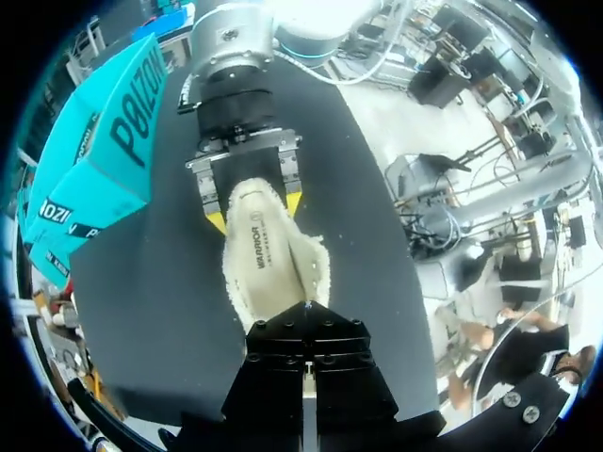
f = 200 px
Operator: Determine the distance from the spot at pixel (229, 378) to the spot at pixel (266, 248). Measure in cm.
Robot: approximately 20.2 cm
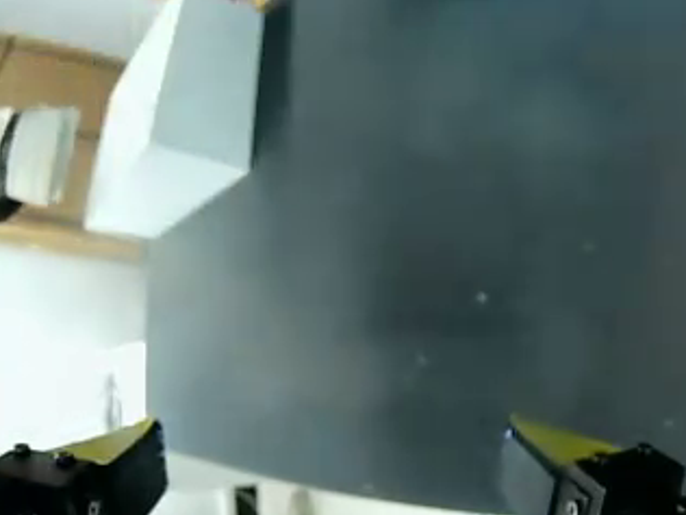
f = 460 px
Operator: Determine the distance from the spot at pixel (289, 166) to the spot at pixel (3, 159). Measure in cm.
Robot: approximately 31.1 cm
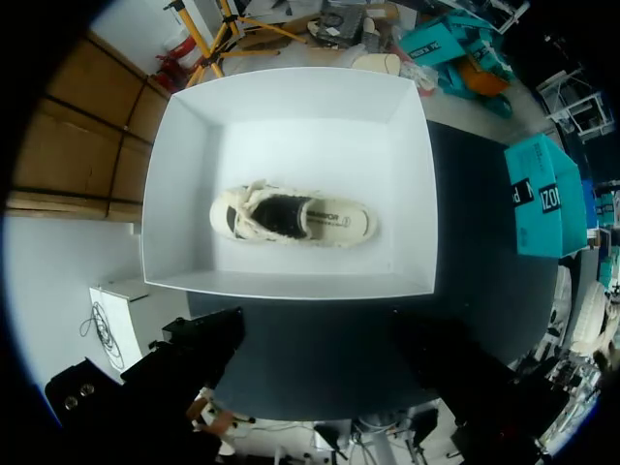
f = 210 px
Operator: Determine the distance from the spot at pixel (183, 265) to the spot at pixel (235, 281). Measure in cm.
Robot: approximately 12.4 cm
